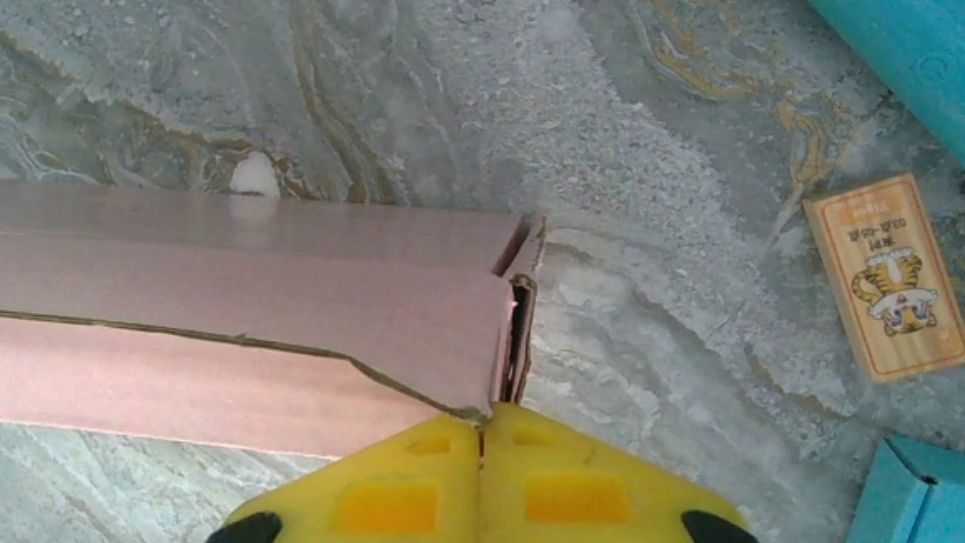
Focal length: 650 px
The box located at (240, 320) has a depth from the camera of 11.5 cm.
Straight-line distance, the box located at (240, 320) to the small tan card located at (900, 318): 19.0 cm.
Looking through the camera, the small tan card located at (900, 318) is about 19.6 cm away.
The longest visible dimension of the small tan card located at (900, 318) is 5.9 cm.
